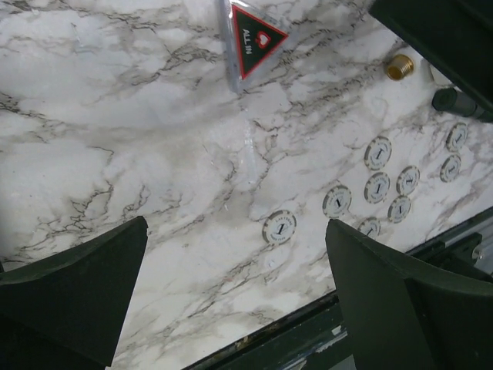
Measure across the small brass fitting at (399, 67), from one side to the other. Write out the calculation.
Real size ≈ 2.0 cm
Edge pixels: (392, 60), (406, 75)
Size in the image = √((406 − 392)² + (75 − 60)²) = 21 px
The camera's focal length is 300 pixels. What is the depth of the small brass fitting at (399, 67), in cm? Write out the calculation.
Distance from the camera = focal length × real size / size in the image = 300 × 2.0 / 21 = 28.6 cm
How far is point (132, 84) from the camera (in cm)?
21.4
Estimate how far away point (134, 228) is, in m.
0.136
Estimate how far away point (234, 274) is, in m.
0.315
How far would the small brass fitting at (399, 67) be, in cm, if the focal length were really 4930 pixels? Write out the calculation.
Distance from the camera = focal length × real size / size in the image = 4930 × 2.0 / 21 = 469.5 cm
